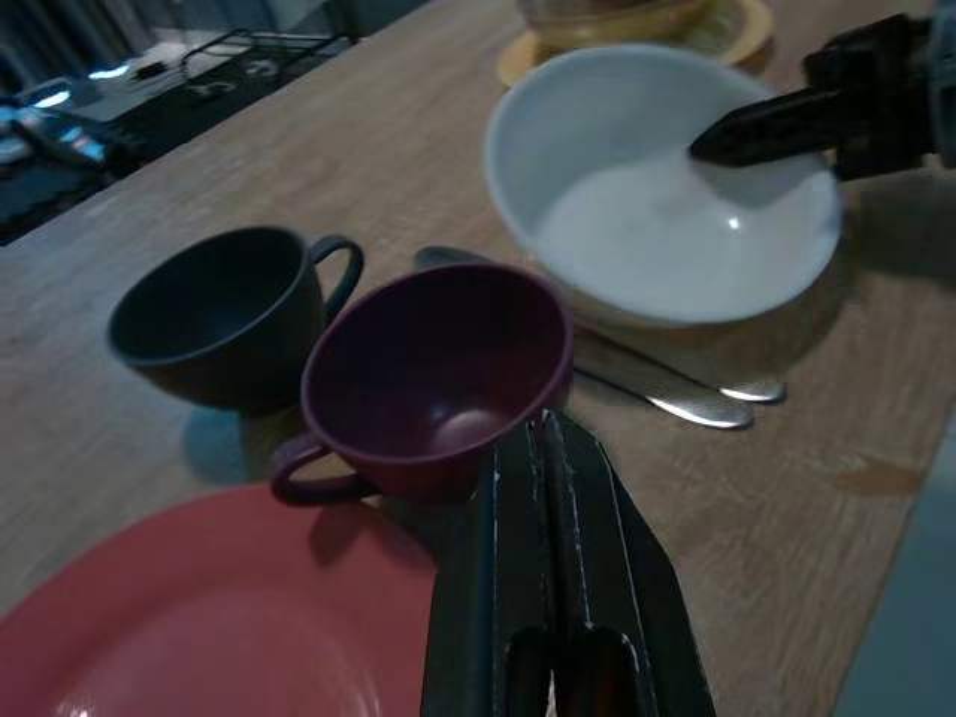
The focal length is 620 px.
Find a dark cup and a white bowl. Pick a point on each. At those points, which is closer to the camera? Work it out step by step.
Dark cup: at (453, 354), depth ≈ 26.7 cm
White bowl: at (655, 235), depth ≈ 30.5 cm
Compare the depths: 26.7 < 30.5
Closer to the camera: dark cup
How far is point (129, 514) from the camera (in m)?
0.283
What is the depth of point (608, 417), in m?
0.251
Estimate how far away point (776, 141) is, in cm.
28.3
